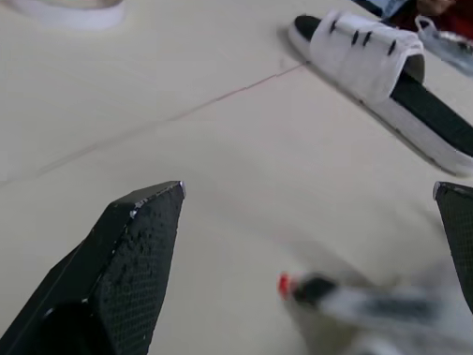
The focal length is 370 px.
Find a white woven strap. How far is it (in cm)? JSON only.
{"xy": [366, 65], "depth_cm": 36.0}
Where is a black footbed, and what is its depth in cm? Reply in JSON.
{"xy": [410, 95], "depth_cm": 37.2}
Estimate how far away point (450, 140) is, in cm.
33.8
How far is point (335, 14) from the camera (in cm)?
38.2
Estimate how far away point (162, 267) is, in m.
0.08
